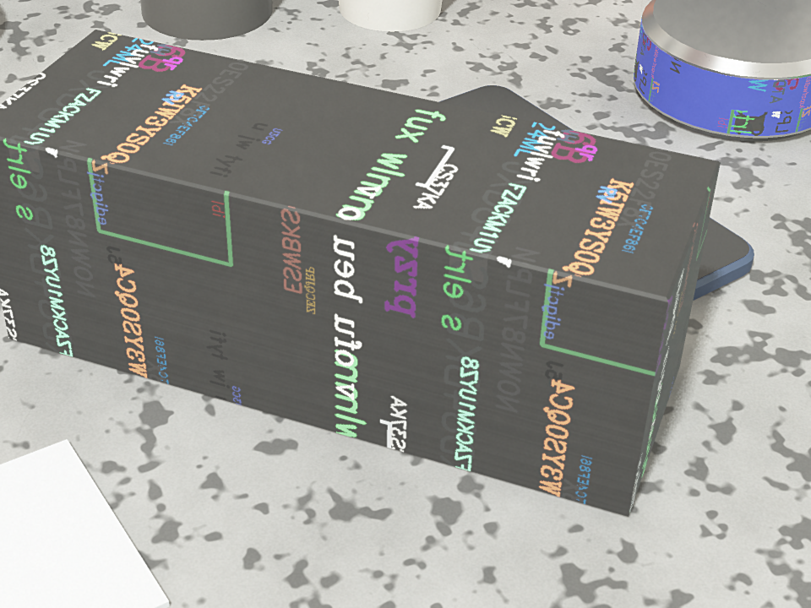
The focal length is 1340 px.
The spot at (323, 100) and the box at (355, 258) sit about 66 mm from each other.
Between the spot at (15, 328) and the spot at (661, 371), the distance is 204 mm.
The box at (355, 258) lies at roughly 356 mm from the camera.
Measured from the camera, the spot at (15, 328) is 425 mm away.
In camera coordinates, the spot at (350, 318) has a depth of 370 mm.
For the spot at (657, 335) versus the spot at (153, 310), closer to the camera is the spot at (657, 335).
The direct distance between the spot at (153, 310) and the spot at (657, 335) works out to 151 mm.
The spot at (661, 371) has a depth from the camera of 362 mm.
